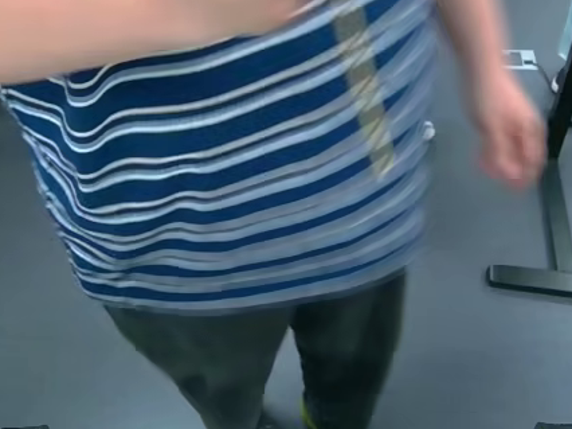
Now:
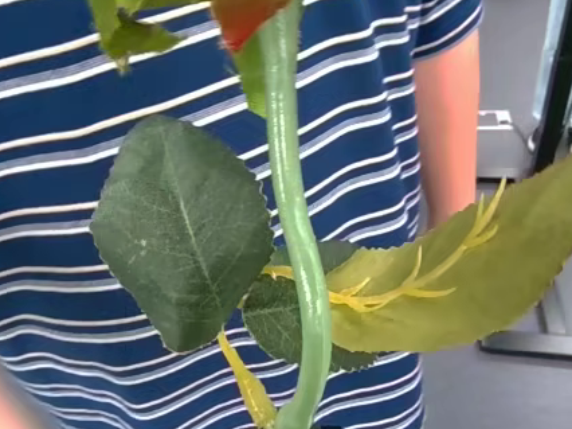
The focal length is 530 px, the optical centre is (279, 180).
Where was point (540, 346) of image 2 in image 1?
[547, 282]
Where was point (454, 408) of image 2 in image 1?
[457, 336]
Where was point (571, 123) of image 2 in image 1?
out of view
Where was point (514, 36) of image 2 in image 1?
out of view
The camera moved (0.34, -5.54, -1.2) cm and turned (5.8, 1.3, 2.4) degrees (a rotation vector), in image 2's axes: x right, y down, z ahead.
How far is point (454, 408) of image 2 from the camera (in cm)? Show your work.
Same point in image 1: (457, 336)
Lens distortion: small
With the camera's turn undone = (457, 336) rotated by (-5.8, -1.3, -2.4) degrees = (457, 387)
Shift in y = 387 - 408 = -21 px
Pixels from centre = 387 - 180 = 207 px
Depth = (focal length * move down - pixels from centre * move ahead) / shift = (530 * (-5.54) - 207 * (-1.2)) / (-21) = (-2936.2 - (-248.4)) / (-21) = -2687.8 / (-21) = 128.0 cm
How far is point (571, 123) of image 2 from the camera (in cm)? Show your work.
Same point in image 1: out of view, so can't triangulate
Estimated depth: about 173.6 cm
